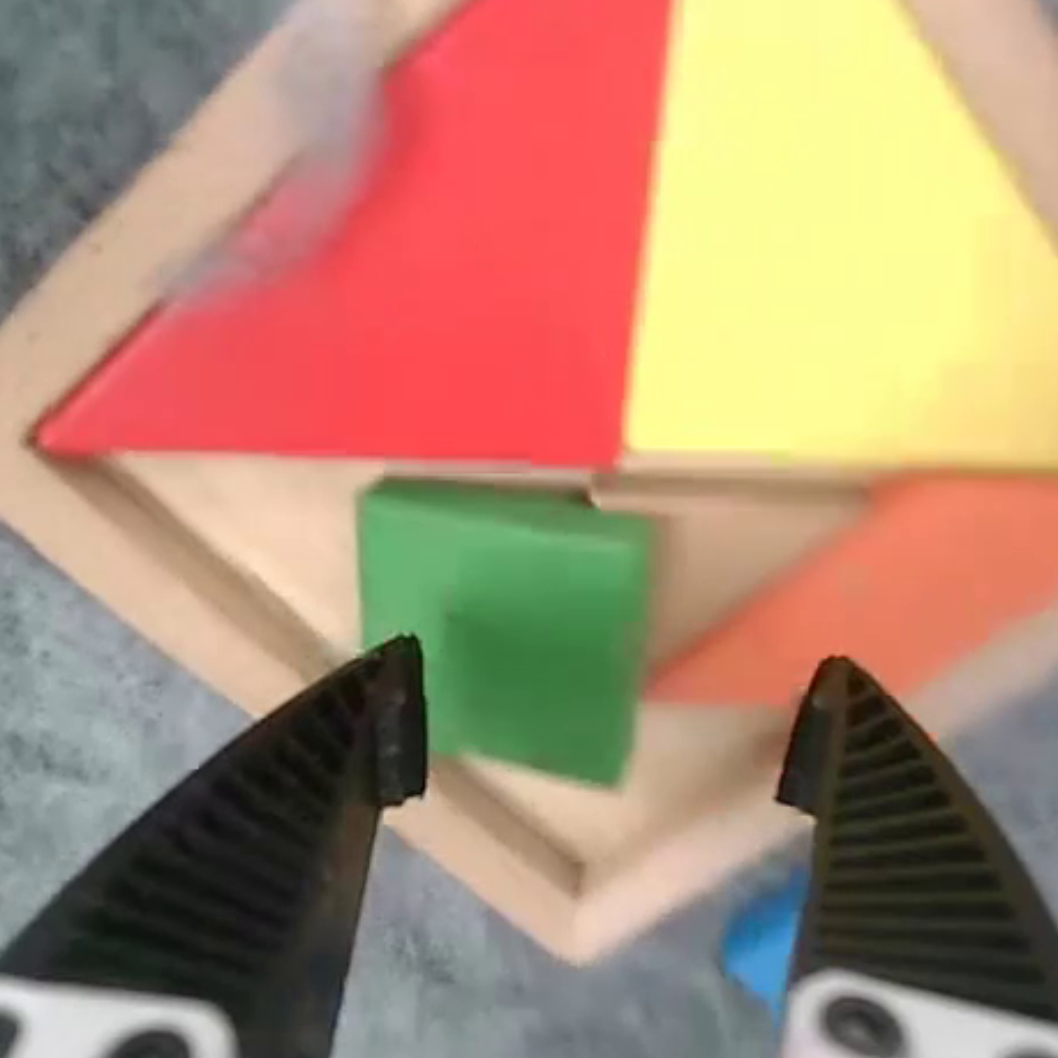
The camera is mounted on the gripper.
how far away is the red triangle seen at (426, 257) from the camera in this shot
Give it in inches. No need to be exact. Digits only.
4
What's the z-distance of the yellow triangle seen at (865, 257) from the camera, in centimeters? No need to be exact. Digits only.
11
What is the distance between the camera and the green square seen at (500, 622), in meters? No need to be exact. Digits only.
0.13
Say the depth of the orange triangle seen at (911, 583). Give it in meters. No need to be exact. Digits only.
0.13
